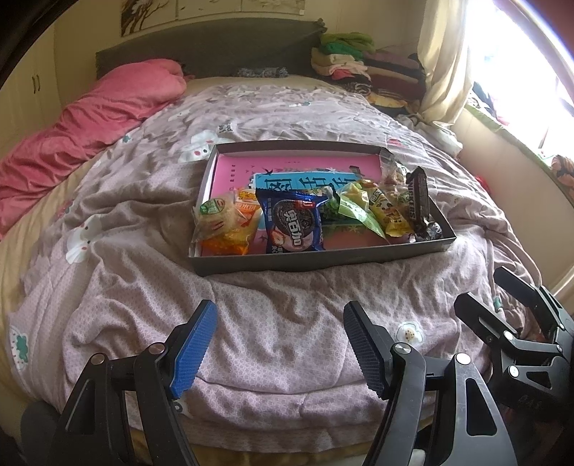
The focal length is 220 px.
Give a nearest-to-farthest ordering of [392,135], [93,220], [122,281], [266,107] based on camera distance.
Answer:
[122,281], [93,220], [392,135], [266,107]

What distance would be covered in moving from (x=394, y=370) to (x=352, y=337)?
1.40 inches

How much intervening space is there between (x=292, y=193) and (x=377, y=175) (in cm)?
20.1

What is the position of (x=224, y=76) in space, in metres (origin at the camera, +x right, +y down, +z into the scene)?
(-0.523, -1.353, 1.509)

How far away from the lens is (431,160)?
0.438m

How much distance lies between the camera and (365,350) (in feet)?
0.261

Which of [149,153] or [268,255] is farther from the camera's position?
[149,153]

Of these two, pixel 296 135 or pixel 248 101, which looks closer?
pixel 296 135

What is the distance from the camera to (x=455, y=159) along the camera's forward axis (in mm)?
1157

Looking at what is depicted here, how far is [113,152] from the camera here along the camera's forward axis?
1.254ft

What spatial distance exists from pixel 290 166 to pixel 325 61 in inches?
65.76

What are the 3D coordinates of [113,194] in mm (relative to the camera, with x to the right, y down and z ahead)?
(-241, -58, 237)

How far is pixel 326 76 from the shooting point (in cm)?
144.2

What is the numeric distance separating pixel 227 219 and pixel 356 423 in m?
0.204

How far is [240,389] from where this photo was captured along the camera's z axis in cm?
13.1

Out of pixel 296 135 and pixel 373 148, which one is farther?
pixel 296 135

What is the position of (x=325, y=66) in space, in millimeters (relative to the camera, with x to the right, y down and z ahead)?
(312, -1334, 1391)

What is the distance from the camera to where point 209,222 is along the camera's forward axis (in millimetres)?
185

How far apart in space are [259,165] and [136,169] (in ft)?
0.732

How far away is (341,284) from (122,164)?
1.474 ft

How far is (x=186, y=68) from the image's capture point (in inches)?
54.98

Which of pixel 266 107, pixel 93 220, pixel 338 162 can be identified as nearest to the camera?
pixel 93 220

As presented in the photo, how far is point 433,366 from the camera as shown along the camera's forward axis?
0.199 feet
